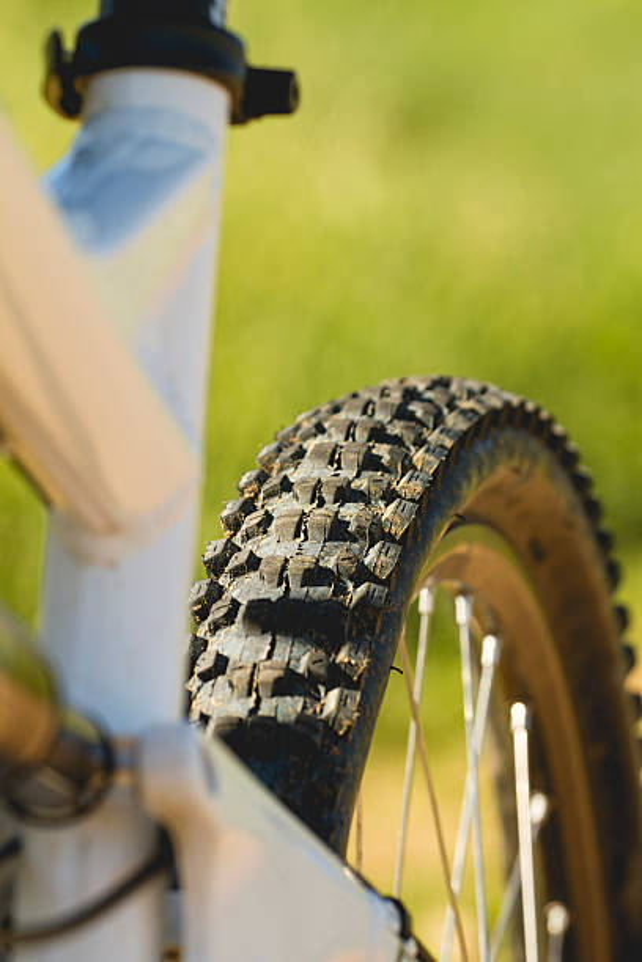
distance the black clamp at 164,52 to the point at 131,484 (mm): 99
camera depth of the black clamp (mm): 500
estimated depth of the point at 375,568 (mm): 680
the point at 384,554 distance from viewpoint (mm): 685
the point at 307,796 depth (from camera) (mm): 627
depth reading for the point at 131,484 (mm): 473
